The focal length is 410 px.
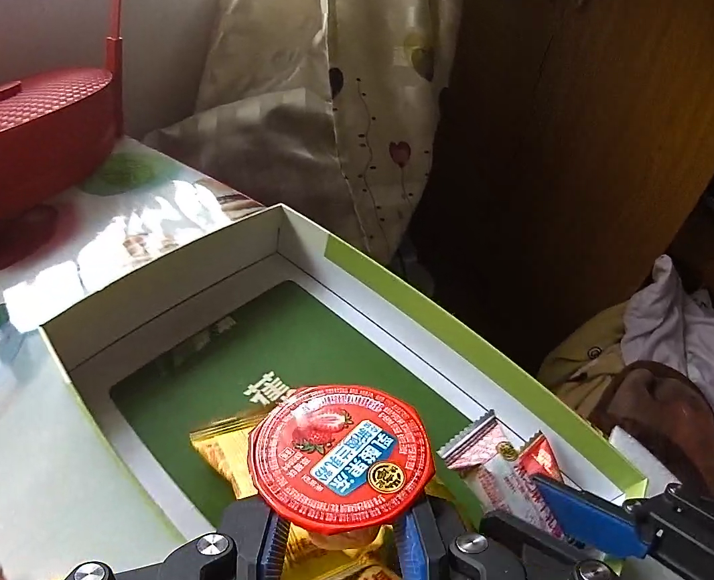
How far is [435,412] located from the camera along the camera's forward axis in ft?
0.613

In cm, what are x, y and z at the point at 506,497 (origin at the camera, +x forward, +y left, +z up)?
(12.8, -5.5, -7.2)

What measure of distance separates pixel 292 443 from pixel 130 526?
87 millimetres

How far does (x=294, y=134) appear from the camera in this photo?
0.529 m

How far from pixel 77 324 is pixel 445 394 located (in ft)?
0.581

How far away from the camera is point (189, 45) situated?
1.703 feet

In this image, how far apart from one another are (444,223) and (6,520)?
0.934 metres

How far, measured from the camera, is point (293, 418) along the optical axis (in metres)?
0.104

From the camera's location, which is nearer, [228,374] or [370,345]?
[228,374]

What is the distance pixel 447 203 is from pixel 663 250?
0.498 meters

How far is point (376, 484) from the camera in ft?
0.290

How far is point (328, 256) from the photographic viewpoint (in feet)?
0.732

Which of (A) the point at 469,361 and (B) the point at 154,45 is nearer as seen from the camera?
(A) the point at 469,361

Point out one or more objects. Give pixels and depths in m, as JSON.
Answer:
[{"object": "red foil lid", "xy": [341, 465], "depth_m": 0.092}, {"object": "tall handle", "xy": [118, 55], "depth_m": 0.301}, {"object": "curtain", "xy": [340, 46], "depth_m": 0.485}, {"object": "green-edged box", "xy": [407, 297], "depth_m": 0.200}]

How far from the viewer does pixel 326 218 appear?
0.561m

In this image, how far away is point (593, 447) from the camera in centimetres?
15.7

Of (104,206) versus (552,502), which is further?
(104,206)

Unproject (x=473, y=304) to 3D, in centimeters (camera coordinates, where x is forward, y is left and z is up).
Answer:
(99.3, -28.7, -3.0)
